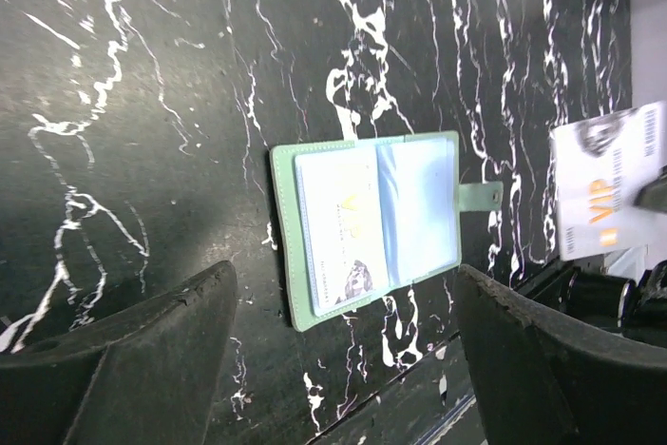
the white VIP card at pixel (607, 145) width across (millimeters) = 53
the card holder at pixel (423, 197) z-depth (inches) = 11.2
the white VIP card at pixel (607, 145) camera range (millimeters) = 214
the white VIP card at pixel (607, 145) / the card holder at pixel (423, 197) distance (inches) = 4.5
